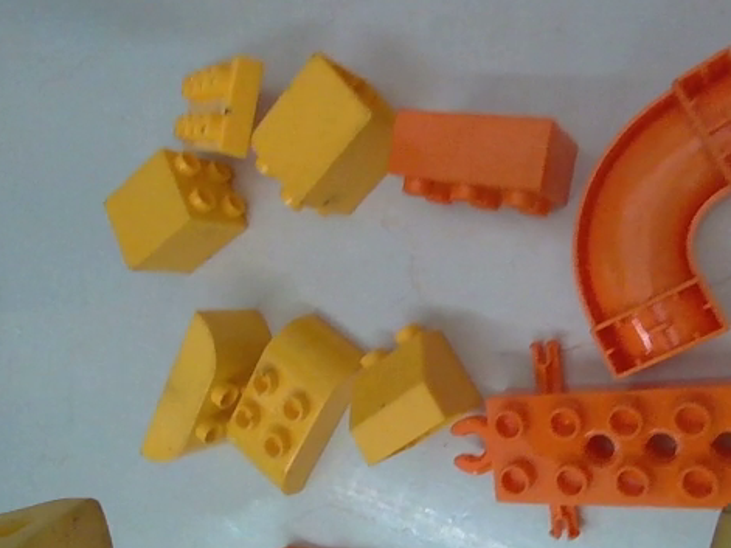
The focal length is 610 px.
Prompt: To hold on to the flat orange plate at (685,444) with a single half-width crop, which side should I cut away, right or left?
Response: left

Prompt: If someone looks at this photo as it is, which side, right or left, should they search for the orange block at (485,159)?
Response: right

